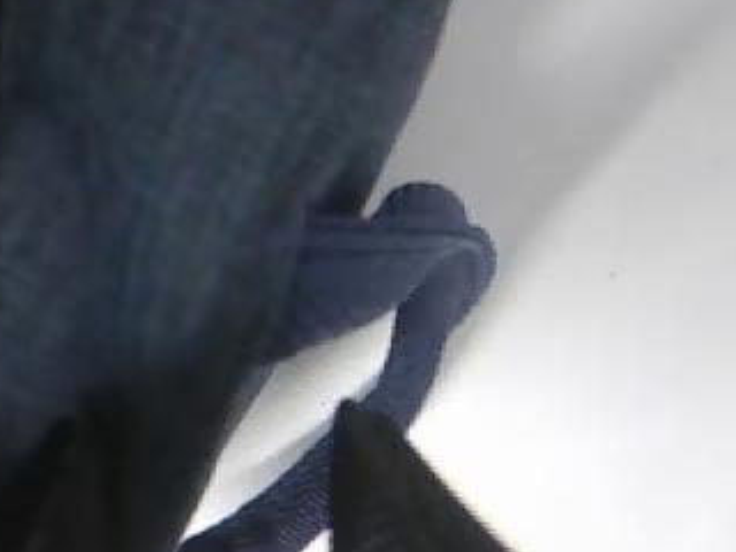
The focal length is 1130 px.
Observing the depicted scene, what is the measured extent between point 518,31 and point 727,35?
0.042 meters

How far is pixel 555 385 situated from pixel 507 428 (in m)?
0.014

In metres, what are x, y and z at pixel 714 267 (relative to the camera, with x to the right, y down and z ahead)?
(0.072, -0.002, 0.249)

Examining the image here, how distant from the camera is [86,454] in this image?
4.17 inches

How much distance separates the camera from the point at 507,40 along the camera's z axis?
0.249m

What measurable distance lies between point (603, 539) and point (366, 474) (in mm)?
164

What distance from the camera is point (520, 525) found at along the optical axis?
0.841 feet

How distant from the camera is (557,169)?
9.85 inches

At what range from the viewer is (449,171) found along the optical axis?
9.92 inches

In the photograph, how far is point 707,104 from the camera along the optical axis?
24.7 centimetres

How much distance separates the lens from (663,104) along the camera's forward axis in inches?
9.76

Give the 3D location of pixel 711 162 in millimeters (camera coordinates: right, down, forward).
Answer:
(71, -24, 248)

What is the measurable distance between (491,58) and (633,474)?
95 mm

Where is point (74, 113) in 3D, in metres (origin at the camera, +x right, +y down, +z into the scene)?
(-0.028, -0.015, 0.105)

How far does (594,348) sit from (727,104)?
0.189 ft

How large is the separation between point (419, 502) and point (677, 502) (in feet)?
0.553

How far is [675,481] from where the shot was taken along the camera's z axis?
253 millimetres

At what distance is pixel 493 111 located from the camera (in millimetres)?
250
